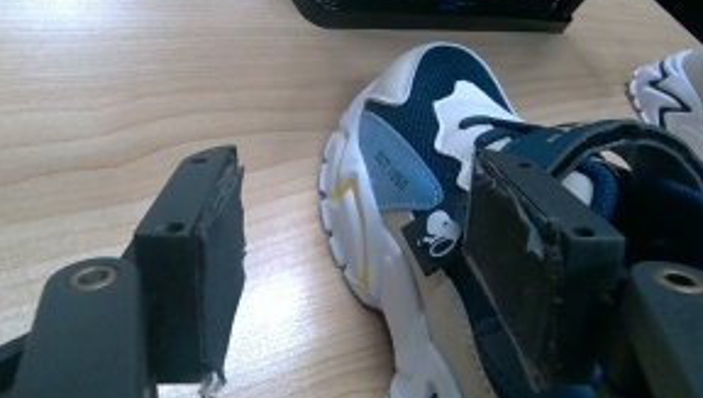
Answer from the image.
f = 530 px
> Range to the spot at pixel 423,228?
163 mm.
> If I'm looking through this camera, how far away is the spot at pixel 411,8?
329 mm.
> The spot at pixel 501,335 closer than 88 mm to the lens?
No.
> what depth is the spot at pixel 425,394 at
152 mm.
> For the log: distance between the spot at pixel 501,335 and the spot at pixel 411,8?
250 mm.
